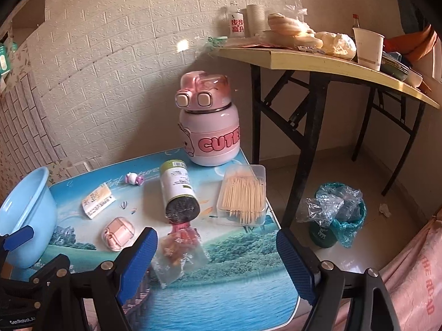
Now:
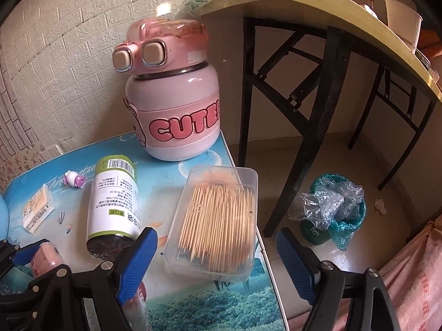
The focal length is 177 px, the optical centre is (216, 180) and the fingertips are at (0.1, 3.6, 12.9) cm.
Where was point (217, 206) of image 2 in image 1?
[242, 188]
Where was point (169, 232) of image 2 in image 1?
[216, 203]
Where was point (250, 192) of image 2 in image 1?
[261, 180]
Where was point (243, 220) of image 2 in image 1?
[258, 194]
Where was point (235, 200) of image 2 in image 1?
[252, 184]
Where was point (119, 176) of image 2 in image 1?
[183, 170]
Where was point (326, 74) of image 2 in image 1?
[312, 99]
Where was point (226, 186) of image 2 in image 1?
[247, 178]
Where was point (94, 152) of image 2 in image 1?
[144, 162]
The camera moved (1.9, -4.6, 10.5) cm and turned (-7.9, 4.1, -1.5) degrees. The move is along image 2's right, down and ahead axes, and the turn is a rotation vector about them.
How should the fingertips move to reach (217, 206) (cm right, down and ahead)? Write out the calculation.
Match in image 1: (242, 188)
Lens distortion: small
Corrected for the turn = (242, 188) rotated by (7.9, -4.1, 1.5) degrees = (229, 164)
Parallax in y = 164 - 206 = -42 px
Pixels from centre = 164 - 180 = -16 px
Depth = (focal length * move down - pixels from centre * move ahead) / parallax = (177 * (-4.6) - (-16) * 10.5) / (-42) = (-814.2 - (-168)) / (-42) = -646.2 / (-42) = 15.4 cm
Right of the camera = (x - centre x) * depth / focal length = (217 - 216) * 15.4 / 177 = 0.1 cm
Down from the camera = (y - centre y) * depth / focal length = (206 - 180) * 15.4 / 177 = 2.3 cm
From the fingertips = (right, down, depth) - fingertips = (0.1, 2.3, 15.4) - (0.1, 3.6, 12.9) = (0.0, -1.3, 2.5) cm
Between the fingers? no
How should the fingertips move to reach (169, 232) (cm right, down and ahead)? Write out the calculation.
Match in image 1: (216, 203)
Lens distortion: small
Corrected for the turn = (216, 203) rotated by (7.9, -4.1, 1.5) degrees = (203, 178)
Parallax in y = 178 - 232 = -54 px
Pixels from centre = 178 - 180 = -2 px
Depth = (focal length * move down - pixels from centre * move ahead) / parallax = (177 * (-4.6) - (-2) * 10.5) / (-54) = (-814.2 - (-21)) / (-54) = -793.2 / (-54) = 14.7 cm
Right of the camera ~ -4.1 cm
Down from the camera ~ 4.5 cm
From the fingertips = (right, down, depth) - fingertips = (-4.1, 4.5, 14.7) - (0.1, 3.6, 12.9) = (-4.2, 0.9, 1.8) cm
Between the fingers? no
